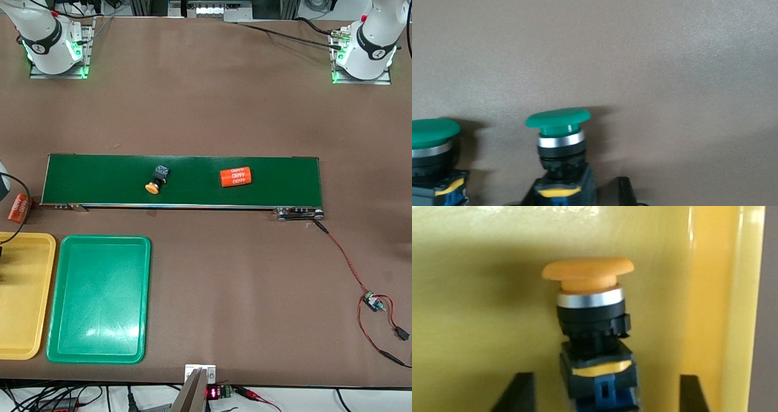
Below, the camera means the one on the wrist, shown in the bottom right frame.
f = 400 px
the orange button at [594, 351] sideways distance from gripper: Left 0.6 cm
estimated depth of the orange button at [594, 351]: 16.5 cm
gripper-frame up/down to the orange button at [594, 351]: Up 1.8 cm
